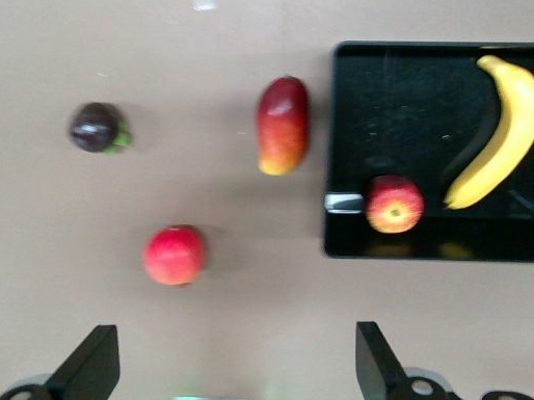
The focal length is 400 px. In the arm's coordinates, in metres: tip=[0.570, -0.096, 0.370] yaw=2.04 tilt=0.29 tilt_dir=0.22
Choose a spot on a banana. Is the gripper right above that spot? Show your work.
Banana: pixel (518, 89)
Where the gripper would land: (275, 132)
Error right in the picture ≈ 0.277 m
Error up in the picture ≈ 0.042 m
Picture right, in the arm's axes = (cos(yaw), sin(yaw)) = (cos(2.04), sin(2.04)) = (-0.452, 0.892)
Picture up, in the arm's axes = (-sin(yaw), cos(yaw)) = (-0.892, -0.452)
Move = error right · picture right + error up · picture up = 0.277 · (-0.452, 0.892) + 0.042 · (-0.892, -0.452) = (-0.163, 0.228) m
New position = tip + move = (0.570, -0.096) + (-0.163, 0.228) = (0.407, 0.132) m
Distance to move = √((-0.163)² + 0.228²) = 0.280 m
Lined up (within 0.02 m)? 0.280 ≥ 0.02, so no
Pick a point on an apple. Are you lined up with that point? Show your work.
Apple: pixel (394, 204)
Where the gripper would land: (275, 132)
Error right in the picture ≈ 0.141 m
Error up in the picture ≈ -0.087 m
Picture right, in the arm's axes = (cos(yaw), sin(yaw)) = (cos(2.04), sin(2.04)) = (-0.452, 0.892)
Picture up, in the arm's axes = (-sin(yaw), cos(yaw)) = (-0.892, -0.452)
Move = error right · picture right + error up · picture up = 0.141 · (-0.452, 0.892) + (-0.087) · (-0.892, -0.452) = (0.014, 0.165) m
New position = tip + move = (0.570, -0.096) + (0.014, 0.165) = (0.584, 0.069) m
Distance to move = √(0.014² + 0.165²) = 0.166 m
Lined up (within 0.02 m)? 0.166 ≥ 0.02, so no
